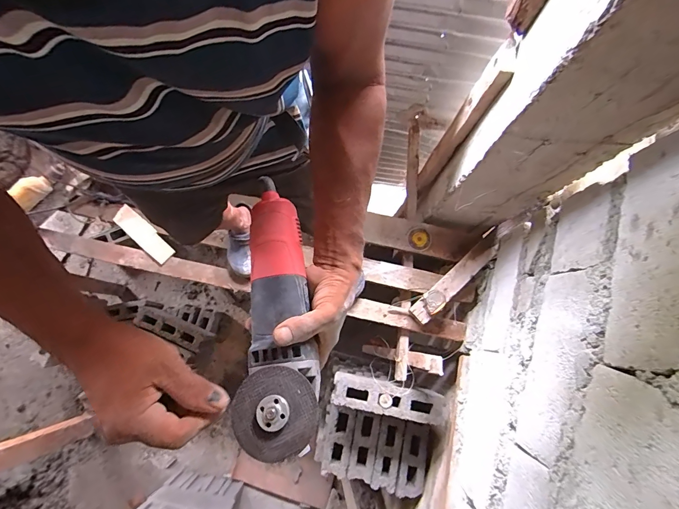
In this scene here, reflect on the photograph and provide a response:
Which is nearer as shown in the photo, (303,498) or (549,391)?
(549,391)

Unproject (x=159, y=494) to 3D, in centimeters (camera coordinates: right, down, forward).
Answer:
(-92.5, 123.3, 174.8)

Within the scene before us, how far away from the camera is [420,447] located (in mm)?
1349

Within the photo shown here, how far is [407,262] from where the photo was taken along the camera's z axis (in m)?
1.306

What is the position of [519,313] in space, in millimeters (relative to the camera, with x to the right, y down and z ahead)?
(491, 160, 926)

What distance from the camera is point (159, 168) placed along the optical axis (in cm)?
36.5

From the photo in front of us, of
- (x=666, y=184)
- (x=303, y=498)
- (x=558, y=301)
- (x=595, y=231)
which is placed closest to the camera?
(x=666, y=184)

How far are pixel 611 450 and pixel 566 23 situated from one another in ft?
2.212

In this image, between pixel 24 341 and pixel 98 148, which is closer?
pixel 98 148

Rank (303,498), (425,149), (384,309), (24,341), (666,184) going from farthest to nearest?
(24,341)
(303,498)
(425,149)
(384,309)
(666,184)

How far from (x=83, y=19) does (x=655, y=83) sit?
29.53 inches

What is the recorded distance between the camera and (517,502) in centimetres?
73.6

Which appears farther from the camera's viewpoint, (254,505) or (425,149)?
(254,505)

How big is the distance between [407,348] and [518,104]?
854mm

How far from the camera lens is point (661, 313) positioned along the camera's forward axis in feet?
1.682

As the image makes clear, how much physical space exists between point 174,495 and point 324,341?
1.970m

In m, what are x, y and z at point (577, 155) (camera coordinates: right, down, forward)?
(0.507, -0.211, 0.724)

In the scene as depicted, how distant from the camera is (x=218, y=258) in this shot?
2.215 metres

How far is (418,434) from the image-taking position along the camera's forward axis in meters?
1.350

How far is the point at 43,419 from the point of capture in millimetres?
2063

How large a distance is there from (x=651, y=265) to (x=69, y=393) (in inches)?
110.56

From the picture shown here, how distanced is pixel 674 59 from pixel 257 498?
249.3 centimetres

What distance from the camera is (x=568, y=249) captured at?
0.788 metres
